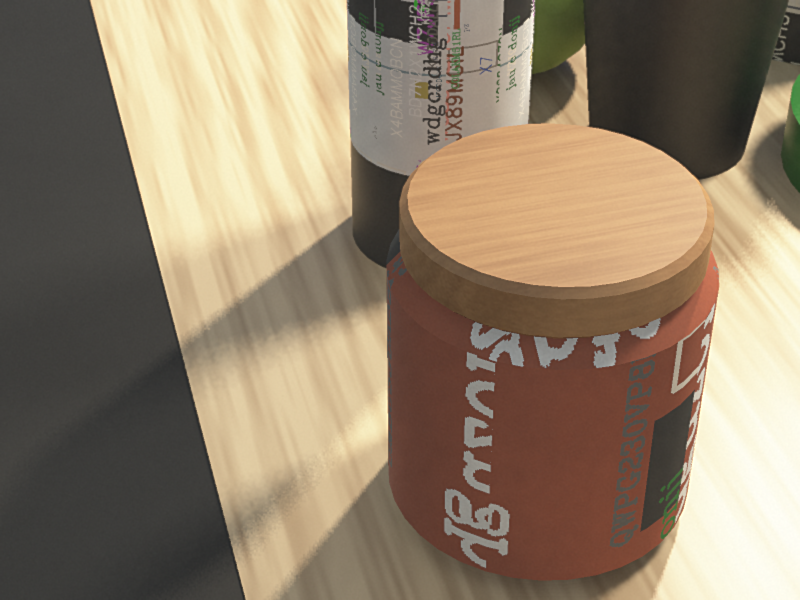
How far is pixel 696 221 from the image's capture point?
368 millimetres

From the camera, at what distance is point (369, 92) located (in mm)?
484

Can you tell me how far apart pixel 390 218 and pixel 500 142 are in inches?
4.43

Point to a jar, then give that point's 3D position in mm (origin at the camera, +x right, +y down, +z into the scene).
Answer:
(547, 348), at (34, 11, 356)

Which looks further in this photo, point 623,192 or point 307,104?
point 307,104

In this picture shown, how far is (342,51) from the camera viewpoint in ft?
2.121

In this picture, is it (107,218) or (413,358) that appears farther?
(107,218)

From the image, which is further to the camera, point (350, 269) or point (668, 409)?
point (350, 269)

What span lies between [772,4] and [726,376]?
0.450 feet

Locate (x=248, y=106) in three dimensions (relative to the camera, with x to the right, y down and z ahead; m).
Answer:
(-0.061, -0.077, 0.609)

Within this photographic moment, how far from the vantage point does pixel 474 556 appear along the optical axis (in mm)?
399

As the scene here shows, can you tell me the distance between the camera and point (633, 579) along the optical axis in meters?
0.406

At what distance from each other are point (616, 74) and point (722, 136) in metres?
0.046

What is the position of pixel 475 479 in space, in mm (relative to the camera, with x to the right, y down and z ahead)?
(19, 45, 383)

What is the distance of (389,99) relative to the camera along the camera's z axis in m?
0.479

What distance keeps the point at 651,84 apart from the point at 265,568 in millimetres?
233

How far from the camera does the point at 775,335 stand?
0.490 m

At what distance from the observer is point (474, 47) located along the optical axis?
1.524 feet
